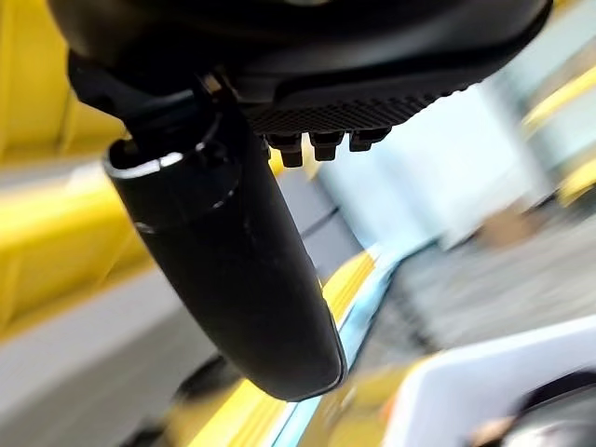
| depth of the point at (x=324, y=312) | 8.3 cm |
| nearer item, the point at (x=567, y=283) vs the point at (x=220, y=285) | The point at (x=220, y=285) |
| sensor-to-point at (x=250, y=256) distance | 6.0 cm |
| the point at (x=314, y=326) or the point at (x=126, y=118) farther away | The point at (x=314, y=326) |
